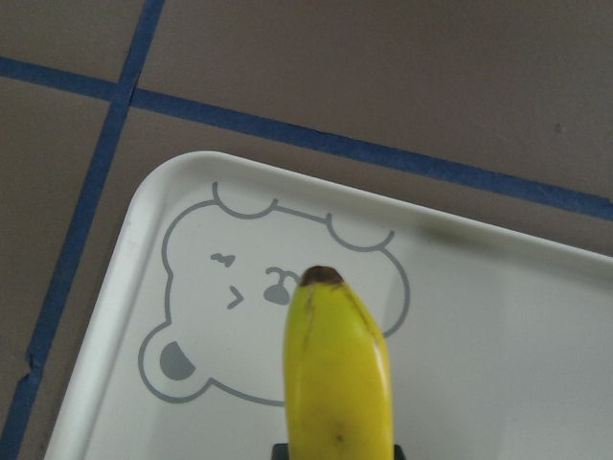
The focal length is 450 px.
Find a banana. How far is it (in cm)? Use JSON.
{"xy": [337, 382], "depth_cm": 12.5}
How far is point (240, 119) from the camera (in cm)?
21.4
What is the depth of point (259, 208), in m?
0.204
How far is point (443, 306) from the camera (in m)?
0.194
